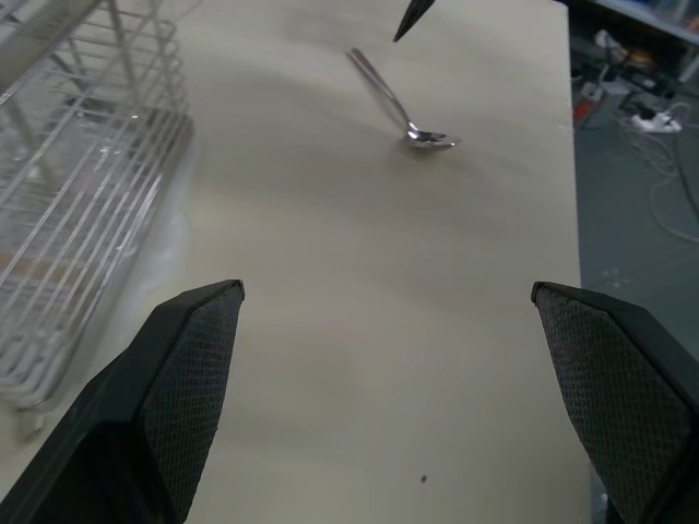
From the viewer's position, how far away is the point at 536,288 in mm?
101

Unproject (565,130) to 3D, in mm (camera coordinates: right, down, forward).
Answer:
(203, -126, 404)

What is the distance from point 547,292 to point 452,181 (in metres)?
0.244

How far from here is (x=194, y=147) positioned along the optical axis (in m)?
0.306

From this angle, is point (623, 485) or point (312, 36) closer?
point (623, 485)

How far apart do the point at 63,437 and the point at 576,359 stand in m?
0.087

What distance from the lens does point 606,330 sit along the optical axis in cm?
7.3

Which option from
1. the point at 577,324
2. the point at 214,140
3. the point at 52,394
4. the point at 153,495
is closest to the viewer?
the point at 153,495

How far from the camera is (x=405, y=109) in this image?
1.219 ft

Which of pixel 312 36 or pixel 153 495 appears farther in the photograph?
pixel 312 36

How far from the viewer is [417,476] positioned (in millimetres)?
200

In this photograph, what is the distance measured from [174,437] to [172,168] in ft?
0.836

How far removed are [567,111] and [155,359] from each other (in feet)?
1.542

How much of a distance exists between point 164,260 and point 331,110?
18.6 centimetres

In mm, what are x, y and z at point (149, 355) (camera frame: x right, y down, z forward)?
(-30, 14, 65)

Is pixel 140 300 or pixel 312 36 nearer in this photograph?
pixel 140 300

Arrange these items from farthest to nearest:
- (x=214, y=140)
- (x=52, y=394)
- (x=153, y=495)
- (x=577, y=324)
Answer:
(x=214, y=140), (x=52, y=394), (x=577, y=324), (x=153, y=495)

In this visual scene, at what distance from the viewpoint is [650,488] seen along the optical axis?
63mm

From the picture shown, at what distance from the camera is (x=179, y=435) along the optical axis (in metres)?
0.066

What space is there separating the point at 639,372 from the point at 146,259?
0.246m

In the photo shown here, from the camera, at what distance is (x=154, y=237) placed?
259 mm

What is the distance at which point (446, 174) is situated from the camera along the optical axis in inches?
13.07

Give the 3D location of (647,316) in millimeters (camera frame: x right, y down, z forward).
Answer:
(51, 9, 74)
